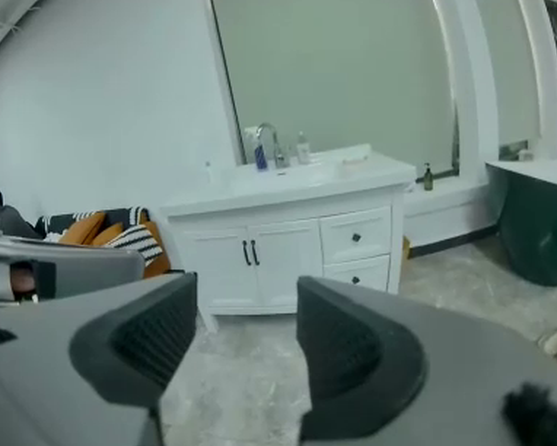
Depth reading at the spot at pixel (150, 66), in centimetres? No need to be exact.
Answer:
95 cm
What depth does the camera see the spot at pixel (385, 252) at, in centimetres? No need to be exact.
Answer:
92 cm
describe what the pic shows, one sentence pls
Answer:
A wide-angle view past two dark gripper fingers of a white bathroom-style cabinet with a sink top and faucet, with orange and striped cushions off to the left and a dark green tub-like object at the right.
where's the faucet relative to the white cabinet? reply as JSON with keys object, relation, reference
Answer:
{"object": "faucet", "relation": "on", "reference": "white cabinet"}
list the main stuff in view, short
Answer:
Gripper fingers, white cabinet with sink and faucet, several bottles, orange and striped cushions, and a dark green tub-like object.
